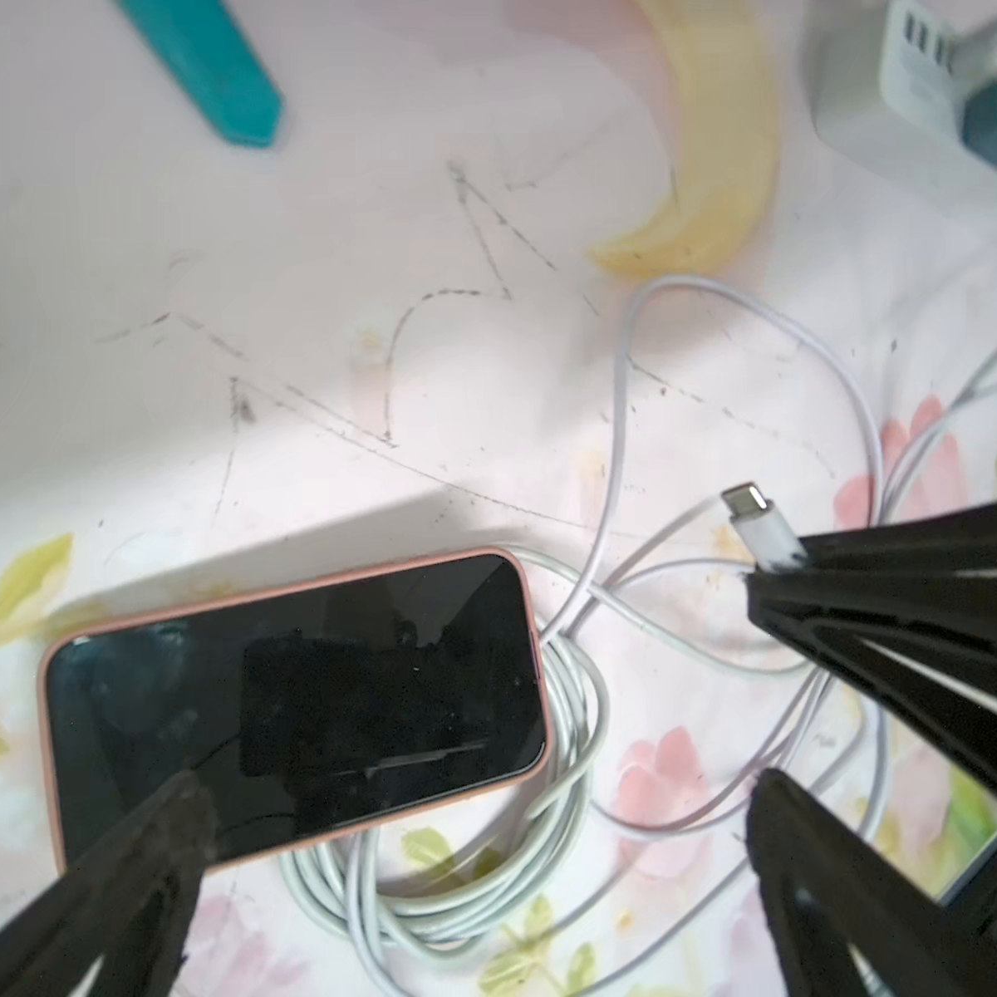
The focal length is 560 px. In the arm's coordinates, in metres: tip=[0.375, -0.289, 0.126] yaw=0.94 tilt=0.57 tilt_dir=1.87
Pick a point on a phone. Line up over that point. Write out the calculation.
Phone: at (295, 690)
Spot straight below the gripper: (377, 645)
Gap right in the image ≈ -0.025 m
Gap up in the image ≈ -0.011 m
Image right, in the arm's axes = (cos(yaw), sin(yaw)) = (cos(0.94), sin(0.94)) = (0.590, 0.808)
Image up, in the arm's axes = (-sin(yaw), cos(yaw)) = (-0.808, 0.590)
Move = gap right × image right + gap up × image up = -0.025 × (0.590, 0.808) + (-0.011) × (-0.808, 0.590) = (-0.006, -0.027) m
Target = tip + move = (0.375, -0.289) + (-0.006, -0.027) = (0.369, -0.316) m
Length of the move = √((-0.006)² + (-0.027)²) = 0.028 m
Lined up already (within 0.02 m)? 0.028 ≥ 0.02, so no
